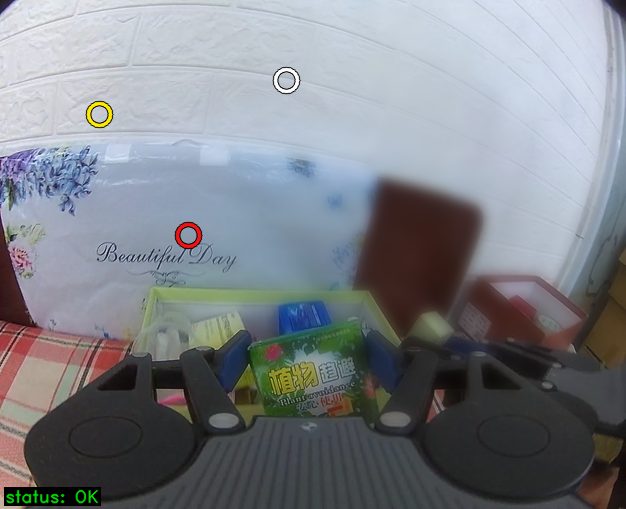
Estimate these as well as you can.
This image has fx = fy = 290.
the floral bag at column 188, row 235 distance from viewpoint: 29.6 cm
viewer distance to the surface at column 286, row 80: 26.6 cm
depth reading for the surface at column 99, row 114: 22.4 cm
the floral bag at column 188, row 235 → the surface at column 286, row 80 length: 19.9 cm
